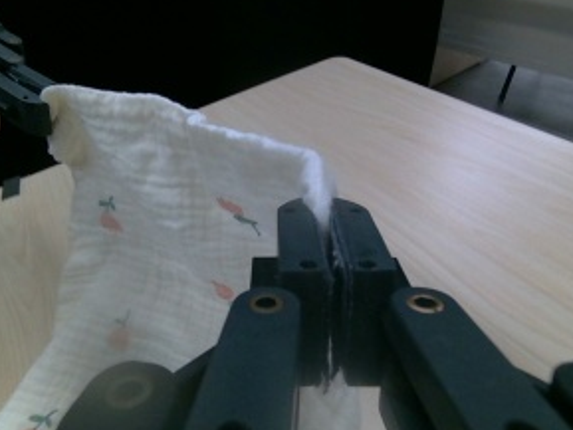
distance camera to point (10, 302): 37.9 cm
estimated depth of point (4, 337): 34.9 cm
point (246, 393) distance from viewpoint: 5.1 cm
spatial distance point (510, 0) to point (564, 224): 131.6 cm
